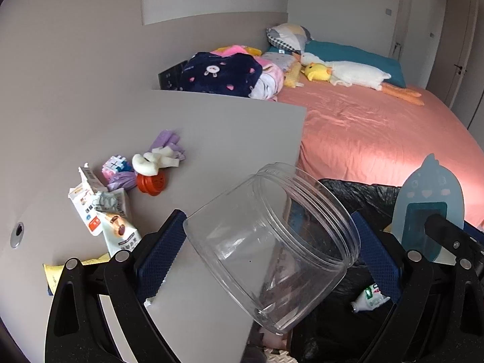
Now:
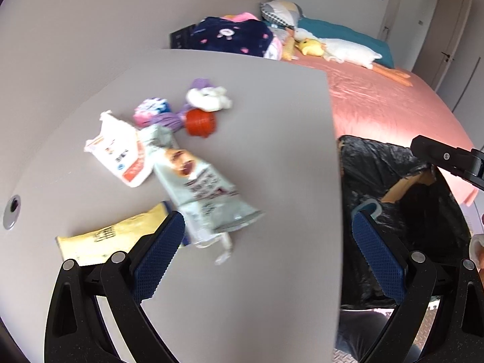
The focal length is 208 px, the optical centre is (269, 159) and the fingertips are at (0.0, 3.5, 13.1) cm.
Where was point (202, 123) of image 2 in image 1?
[146, 184]
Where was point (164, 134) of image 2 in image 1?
[109, 198]
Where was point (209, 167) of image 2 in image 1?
[135, 232]
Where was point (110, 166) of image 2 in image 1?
[82, 215]
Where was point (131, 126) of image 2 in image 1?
[93, 185]
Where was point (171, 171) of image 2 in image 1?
[111, 231]
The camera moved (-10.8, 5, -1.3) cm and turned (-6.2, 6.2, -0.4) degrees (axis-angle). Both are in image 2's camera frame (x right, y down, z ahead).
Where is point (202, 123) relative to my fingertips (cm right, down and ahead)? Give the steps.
Same point in image 1: (146, 184)
Lens distortion: too large to triangulate
Depth ≈ 24.0 cm
Right of the camera ≈ -8.1 cm
Down from the camera ≈ -4.4 cm
From the fingertips = (right, down, depth) - fingertips = (-8.1, -4.4, 24.0) - (0.0, 3.5, 13.1) = (-8.1, -7.9, 10.9) cm
Would the fingertips close on that exact spot? no
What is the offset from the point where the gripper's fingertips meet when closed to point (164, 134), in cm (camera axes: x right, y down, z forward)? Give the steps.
Same point in image 1: (109, 198)
Lens distortion: too large to triangulate
Depth ≈ 18.3 cm
Right of the camera ≈ -10.3 cm
Down from the camera ≈ -2.5 cm
From the fingertips = (right, down, depth) - fingertips = (-10.3, -2.5, 18.3) - (0.0, 3.5, 13.1) = (-10.3, -6.0, 5.2) cm
Would the fingertips close on that exact spot? no
